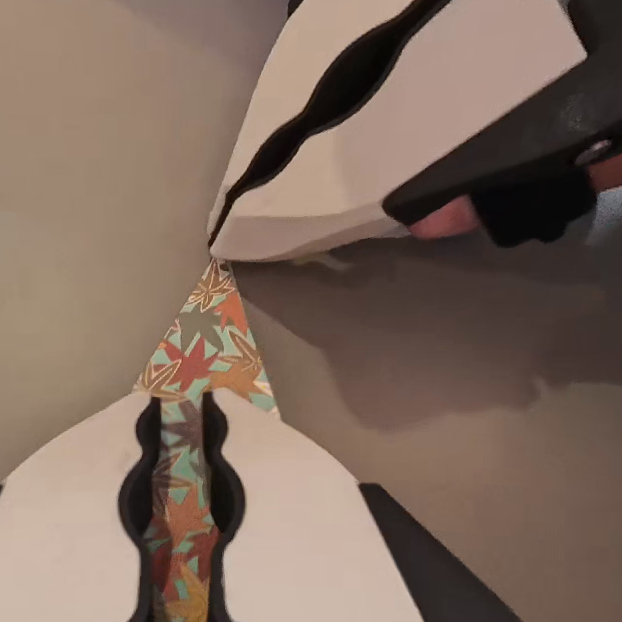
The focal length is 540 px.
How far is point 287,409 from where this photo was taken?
16.2 cm

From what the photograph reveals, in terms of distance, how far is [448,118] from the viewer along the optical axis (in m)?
0.13

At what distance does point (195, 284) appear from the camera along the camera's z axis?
0.17 m

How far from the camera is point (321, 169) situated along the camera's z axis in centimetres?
14.3

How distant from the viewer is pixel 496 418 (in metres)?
0.18

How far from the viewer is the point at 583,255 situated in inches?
8.51

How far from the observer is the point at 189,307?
16.4 centimetres

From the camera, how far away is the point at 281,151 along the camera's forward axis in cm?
15.8

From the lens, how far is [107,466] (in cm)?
8.9
